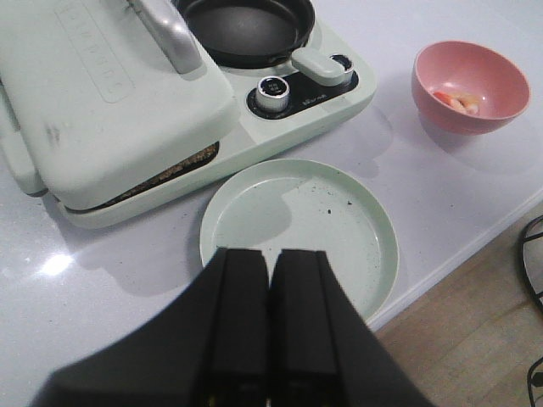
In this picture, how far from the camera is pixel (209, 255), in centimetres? 37.8 centimetres
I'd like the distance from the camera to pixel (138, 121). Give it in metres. 0.326 metres
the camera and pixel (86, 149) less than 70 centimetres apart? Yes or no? yes
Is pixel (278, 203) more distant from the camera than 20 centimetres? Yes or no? yes
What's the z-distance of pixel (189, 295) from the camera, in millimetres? 90 millimetres
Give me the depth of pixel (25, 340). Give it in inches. 13.2 inches
